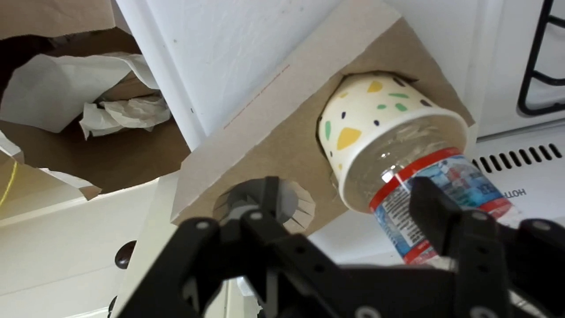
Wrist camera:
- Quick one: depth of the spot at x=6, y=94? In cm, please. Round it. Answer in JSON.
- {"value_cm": 42}
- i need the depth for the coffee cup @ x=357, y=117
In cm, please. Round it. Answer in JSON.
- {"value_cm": 18}
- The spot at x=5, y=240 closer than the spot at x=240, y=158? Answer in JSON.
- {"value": false}
